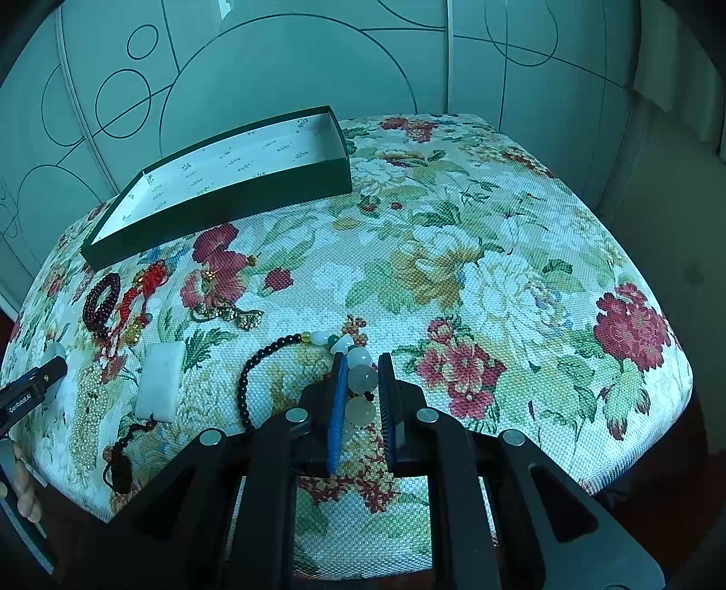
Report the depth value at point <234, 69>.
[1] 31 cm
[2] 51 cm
1
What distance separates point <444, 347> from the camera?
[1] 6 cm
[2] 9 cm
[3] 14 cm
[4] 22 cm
3
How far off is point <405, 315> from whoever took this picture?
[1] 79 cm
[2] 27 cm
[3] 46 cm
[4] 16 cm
4
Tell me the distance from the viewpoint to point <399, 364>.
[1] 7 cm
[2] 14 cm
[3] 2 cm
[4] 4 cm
2
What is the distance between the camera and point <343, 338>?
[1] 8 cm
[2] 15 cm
2
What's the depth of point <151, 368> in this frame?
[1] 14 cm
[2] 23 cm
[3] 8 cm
1
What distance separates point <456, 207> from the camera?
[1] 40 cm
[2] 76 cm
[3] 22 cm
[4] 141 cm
3
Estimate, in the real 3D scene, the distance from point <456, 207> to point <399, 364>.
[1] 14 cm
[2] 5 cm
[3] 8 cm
1
